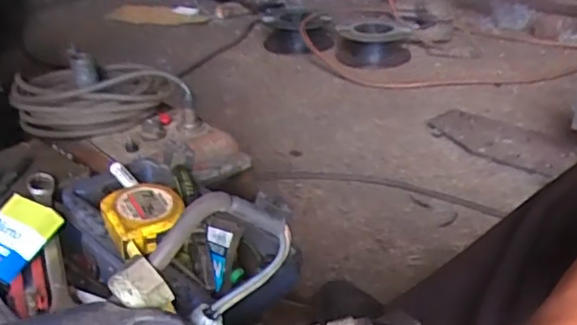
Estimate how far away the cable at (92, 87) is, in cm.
96.5
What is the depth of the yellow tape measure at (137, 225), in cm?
58.0
